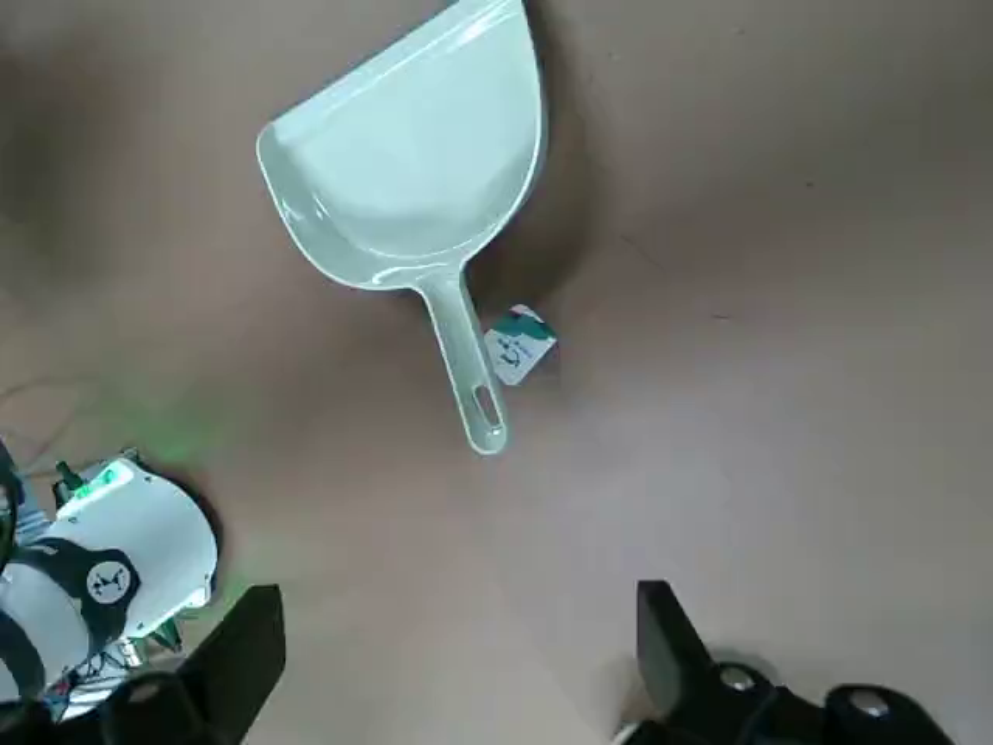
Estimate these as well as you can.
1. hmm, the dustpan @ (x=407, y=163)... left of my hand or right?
left
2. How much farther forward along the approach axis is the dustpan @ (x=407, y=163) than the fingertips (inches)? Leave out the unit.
12.7
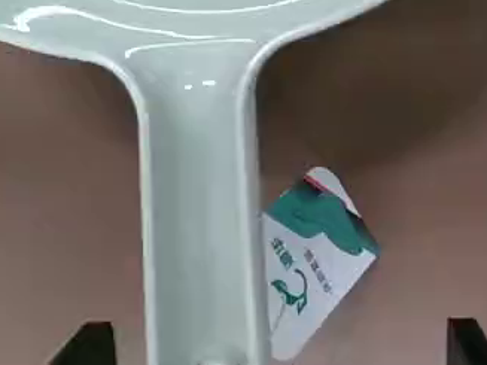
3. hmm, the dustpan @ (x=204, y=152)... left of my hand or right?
left
